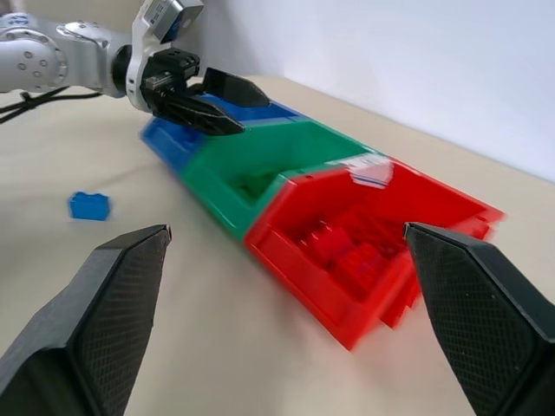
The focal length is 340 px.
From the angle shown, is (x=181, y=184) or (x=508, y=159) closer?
(x=181, y=184)

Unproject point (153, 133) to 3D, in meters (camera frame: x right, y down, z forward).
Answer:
(-0.142, -0.088, 0.413)

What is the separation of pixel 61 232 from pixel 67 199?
0.058 m

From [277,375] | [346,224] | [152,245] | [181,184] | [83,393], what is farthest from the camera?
[181,184]

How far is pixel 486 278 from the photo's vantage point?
0.219ft

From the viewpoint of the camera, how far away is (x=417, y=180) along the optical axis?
0.334m

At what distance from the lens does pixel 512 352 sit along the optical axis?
0.060 meters

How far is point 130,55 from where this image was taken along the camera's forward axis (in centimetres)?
31.4

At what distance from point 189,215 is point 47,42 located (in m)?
0.195

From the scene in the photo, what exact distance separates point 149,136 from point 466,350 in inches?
16.09

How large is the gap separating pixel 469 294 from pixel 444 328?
15 millimetres

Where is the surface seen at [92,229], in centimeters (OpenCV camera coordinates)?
(-17.1, 2.2, 32.5)

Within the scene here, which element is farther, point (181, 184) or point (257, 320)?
point (181, 184)

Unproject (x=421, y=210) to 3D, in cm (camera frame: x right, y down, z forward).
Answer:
(14.6, 0.3, 33.2)

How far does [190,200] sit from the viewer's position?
0.378m

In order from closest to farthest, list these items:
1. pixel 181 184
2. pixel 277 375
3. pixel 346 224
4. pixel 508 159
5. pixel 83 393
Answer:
pixel 83 393, pixel 277 375, pixel 346 224, pixel 181 184, pixel 508 159

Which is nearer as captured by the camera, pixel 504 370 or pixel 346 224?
pixel 504 370

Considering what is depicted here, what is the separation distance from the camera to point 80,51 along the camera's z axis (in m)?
0.303

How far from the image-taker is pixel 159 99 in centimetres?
30.4

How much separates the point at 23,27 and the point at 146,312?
1.037ft

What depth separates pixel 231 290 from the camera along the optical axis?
0.899ft

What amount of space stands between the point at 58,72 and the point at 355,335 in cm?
32.7

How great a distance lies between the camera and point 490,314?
65mm
